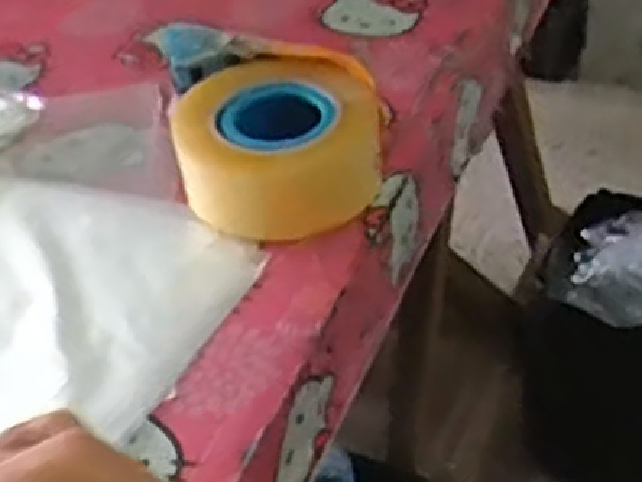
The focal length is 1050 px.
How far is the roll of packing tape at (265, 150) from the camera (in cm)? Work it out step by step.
Endpoints: (173, 148), (382, 148)
Real size ≈ 13.1 cm
Size in pixels = 382 - 173 = 209 px
Depth = focal length × real size / size in pixels = 1050 × 13.1 / 209 = 65.8 cm
